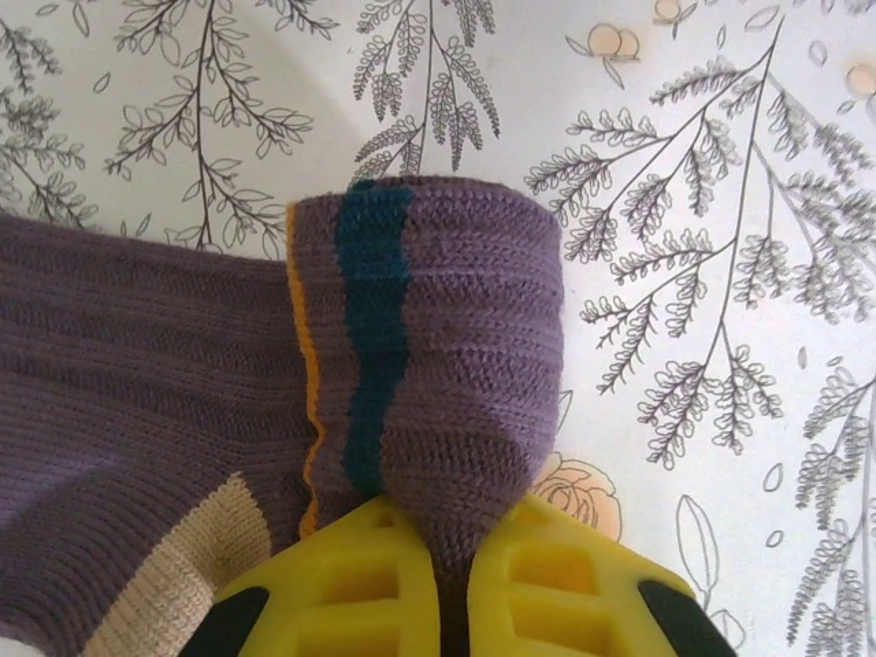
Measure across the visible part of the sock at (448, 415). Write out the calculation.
True span ≈ 4.0 cm
Edges: (314, 422), (556, 411)
Span in the image = sqrt((556 - 314)^2 + (422 - 411)^2) = 242 px
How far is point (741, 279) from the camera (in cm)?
12.8
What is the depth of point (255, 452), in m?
0.101
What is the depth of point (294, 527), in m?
0.098
